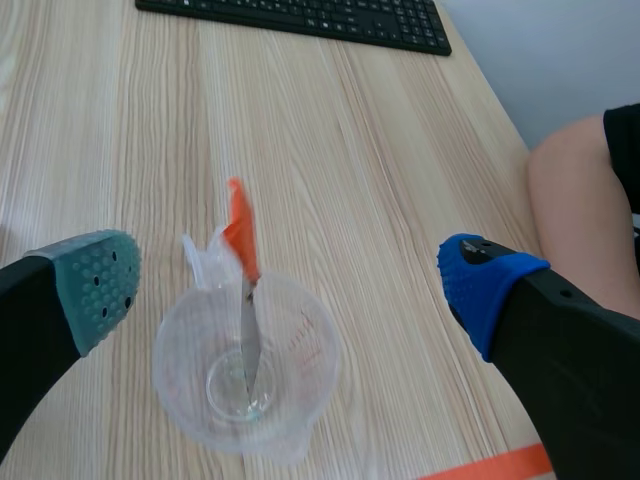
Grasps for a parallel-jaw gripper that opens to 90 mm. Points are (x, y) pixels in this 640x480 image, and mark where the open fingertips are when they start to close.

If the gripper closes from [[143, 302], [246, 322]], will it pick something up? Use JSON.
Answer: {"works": true}

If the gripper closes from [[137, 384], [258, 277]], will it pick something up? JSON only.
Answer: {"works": true}

